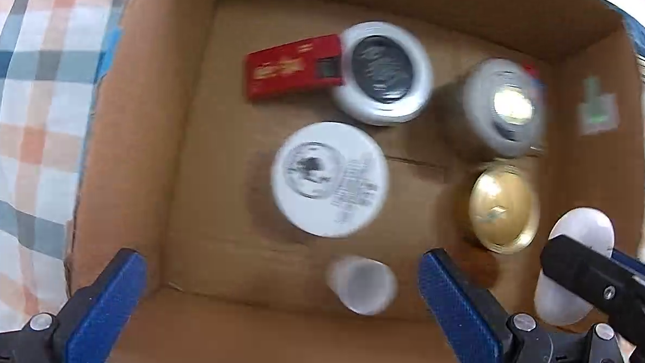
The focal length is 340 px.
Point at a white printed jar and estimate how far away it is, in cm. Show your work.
Location: (329, 186)
Opposite edges: (271, 171), (387, 187)
Size in pixels = sqrt((387 - 271)**2 + (187 - 171)**2) = 117 px
Real size ~ 7.0 cm
Depth = focal length * real size / size in pixels = 340 * 7.0 / 117 = 20.3 cm
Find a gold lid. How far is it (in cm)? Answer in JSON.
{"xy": [504, 207], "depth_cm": 19.5}
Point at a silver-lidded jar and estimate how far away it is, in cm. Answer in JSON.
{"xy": [504, 106], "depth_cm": 17.7}
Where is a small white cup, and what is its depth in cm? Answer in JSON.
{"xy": [363, 283], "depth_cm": 18.0}
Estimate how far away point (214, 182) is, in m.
0.229
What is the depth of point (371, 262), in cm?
18.3
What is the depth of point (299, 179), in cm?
19.0
